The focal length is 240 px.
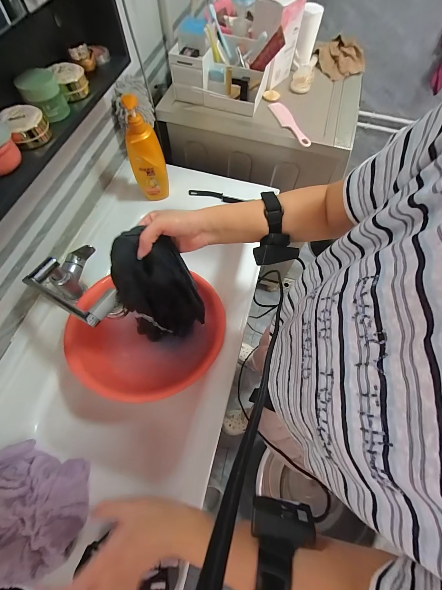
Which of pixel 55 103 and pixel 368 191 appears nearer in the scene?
pixel 368 191

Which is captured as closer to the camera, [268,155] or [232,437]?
[268,155]

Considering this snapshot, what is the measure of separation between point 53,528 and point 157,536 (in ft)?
0.953

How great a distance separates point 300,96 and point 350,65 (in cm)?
21.0

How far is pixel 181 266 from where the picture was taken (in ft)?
1.318

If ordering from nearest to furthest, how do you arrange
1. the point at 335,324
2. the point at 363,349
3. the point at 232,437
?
the point at 363,349
the point at 335,324
the point at 232,437

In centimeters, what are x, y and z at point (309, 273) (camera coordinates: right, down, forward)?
(12.8, -3.0, 34.2)

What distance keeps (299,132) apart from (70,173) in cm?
62.1

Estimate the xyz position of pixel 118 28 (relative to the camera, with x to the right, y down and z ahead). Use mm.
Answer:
(-206, -534, 475)

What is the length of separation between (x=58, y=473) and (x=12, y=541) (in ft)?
0.353

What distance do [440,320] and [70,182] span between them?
0.729m

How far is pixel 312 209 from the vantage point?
36.7cm

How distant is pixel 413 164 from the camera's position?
0.204 m

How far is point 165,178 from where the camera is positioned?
0.677 meters

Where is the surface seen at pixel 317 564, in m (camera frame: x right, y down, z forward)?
(0.103, 0.288, 0.254)

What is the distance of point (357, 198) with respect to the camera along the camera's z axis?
0.272 metres

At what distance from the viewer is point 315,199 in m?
0.368

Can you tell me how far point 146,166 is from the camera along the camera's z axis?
62.5 cm

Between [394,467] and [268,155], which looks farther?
[268,155]

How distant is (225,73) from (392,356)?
2.799 ft

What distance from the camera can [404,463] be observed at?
0.159 metres

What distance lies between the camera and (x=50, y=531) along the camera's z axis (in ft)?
1.353

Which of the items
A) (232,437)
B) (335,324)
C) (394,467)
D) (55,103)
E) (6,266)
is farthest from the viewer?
(232,437)
